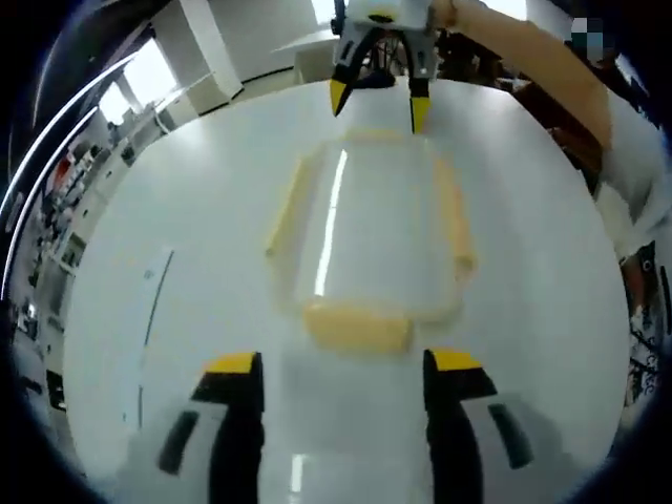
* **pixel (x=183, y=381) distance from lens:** 13.3cm.
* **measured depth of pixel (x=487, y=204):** 17.1cm.
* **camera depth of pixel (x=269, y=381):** 13.0cm.
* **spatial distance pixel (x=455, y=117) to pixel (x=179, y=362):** 44.9cm.
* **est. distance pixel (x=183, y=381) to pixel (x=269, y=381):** 9.3cm.
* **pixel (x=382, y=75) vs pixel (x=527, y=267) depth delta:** 18.9cm.
